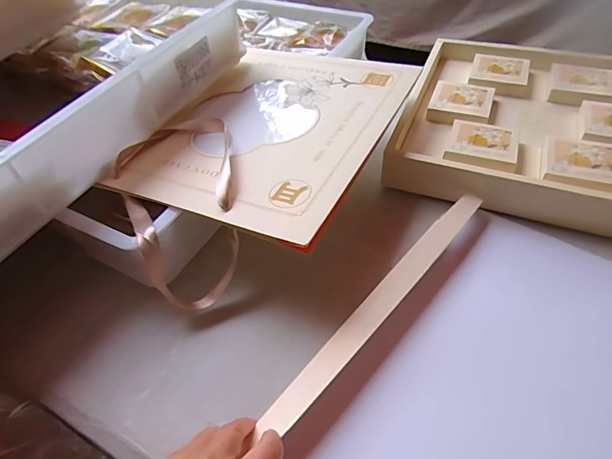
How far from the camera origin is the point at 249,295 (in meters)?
0.485

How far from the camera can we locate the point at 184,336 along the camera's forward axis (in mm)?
454

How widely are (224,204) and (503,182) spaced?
0.346 m

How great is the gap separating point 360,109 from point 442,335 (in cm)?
28.9

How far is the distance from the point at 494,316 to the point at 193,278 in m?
0.338

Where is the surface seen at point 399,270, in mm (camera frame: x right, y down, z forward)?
(100, 43, 449)

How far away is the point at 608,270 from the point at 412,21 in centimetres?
200.8

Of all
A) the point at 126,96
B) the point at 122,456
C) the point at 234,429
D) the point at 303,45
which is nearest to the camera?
the point at 234,429

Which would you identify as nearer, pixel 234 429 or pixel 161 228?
pixel 234 429

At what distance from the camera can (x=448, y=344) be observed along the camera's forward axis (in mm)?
441

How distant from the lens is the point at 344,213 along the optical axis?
0.573 m

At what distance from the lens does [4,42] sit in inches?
20.53

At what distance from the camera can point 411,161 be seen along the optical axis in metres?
0.540

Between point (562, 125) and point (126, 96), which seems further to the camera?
point (562, 125)

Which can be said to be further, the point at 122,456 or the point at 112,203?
the point at 112,203

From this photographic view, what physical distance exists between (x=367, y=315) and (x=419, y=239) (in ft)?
0.387

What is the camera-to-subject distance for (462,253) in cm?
48.9

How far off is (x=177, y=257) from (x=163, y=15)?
1.242 feet

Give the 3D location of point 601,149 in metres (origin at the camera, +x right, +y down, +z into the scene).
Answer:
(0.369, -0.100, 0.523)

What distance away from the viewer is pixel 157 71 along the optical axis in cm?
49.9

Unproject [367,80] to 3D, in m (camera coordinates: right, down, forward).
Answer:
(0.085, -0.207, 0.580)

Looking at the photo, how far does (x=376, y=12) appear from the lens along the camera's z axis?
216.1 cm

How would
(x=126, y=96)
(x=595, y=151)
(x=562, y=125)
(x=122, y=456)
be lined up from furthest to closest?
1. (x=562, y=125)
2. (x=595, y=151)
3. (x=126, y=96)
4. (x=122, y=456)
